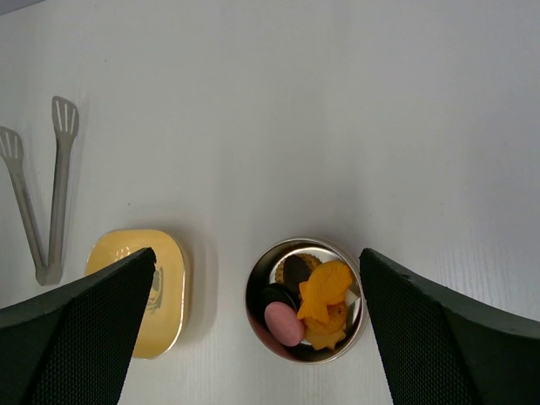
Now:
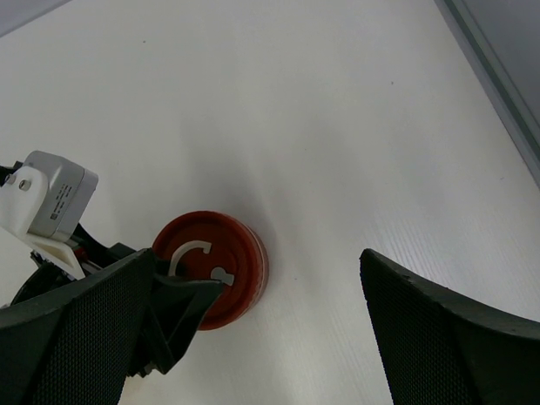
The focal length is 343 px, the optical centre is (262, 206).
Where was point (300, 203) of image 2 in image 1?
[422, 223]
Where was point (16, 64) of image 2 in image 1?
out of view
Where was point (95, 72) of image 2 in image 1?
[236, 17]
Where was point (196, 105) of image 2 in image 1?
[334, 80]
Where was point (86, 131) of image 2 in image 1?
[211, 78]
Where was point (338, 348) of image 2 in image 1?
hidden
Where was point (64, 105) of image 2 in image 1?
[196, 45]
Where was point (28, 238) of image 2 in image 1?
moved
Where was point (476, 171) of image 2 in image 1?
out of view
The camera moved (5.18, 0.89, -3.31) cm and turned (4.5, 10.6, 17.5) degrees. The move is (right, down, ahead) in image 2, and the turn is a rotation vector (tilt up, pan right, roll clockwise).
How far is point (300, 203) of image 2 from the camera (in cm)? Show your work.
Same point in image 1: (422, 223)
Lens distortion: small
Without the rotation = (422, 223) rotated by (-4.5, -10.6, -17.5) degrees = (353, 211)
Shift in x = 353 - 300 = 53 px
Pixels from centre = 353 - 262 = 91 px
Depth = (focal length · move right - pixels from centre · move ahead) / shift = (343 · 5.18 - 91 · (-3.31)) / 53 = (1776.74 - (-301.21)) / 53 = 2077.95 / 53 = 39.2 cm
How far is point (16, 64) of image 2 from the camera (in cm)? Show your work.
Same point in image 1: out of view, so can't triangulate
Depth ≈ 51.3 cm
